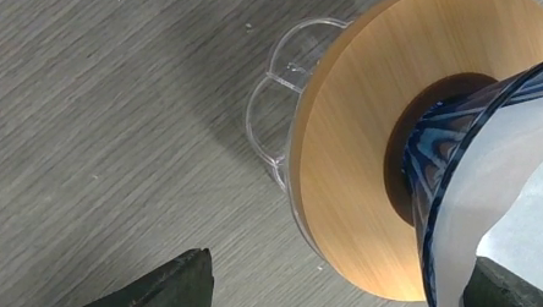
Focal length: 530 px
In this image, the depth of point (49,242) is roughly 25.1 centimetres.
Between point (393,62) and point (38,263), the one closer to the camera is point (393,62).
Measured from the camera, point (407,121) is 17.5 centimetres away.
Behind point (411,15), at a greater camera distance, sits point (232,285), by 11.9 centimetres.
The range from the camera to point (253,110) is 25.9 centimetres.
